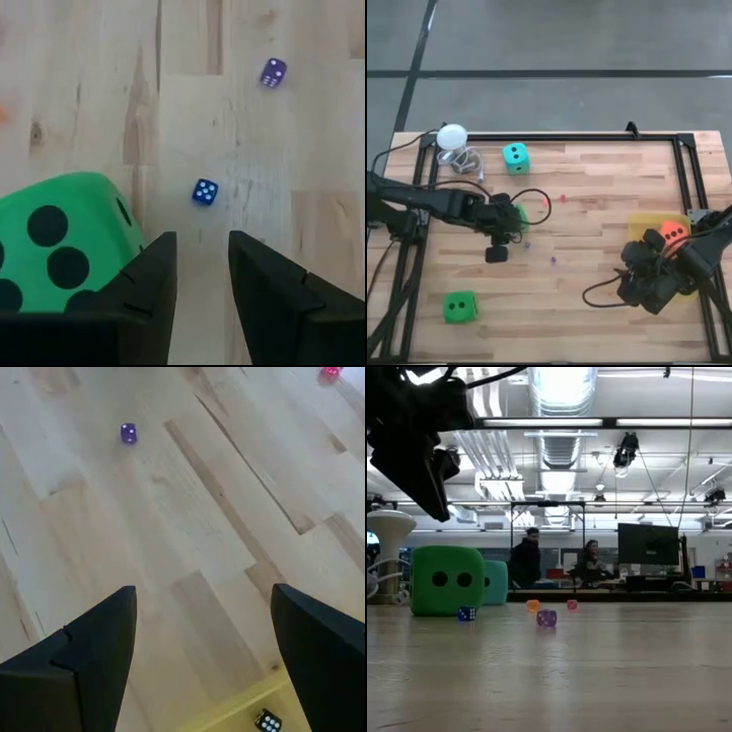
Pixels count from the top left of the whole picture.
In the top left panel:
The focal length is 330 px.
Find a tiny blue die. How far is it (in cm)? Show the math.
Pixel: (204, 191)
Edges: (200, 204), (209, 180)
Size in pixels = √((209 - 200)² + (204 - 180)²) = 26 px
True size ≈ 1.6 cm
Distance from the camera = focal length × true size / size in pixels = 330 × 1.6 / 26 = 20.3 cm
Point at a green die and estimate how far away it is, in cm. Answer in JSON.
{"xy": [40, 258], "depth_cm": 13.2}
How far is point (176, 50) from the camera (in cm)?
23.1
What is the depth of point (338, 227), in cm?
21.0
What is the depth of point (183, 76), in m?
0.228
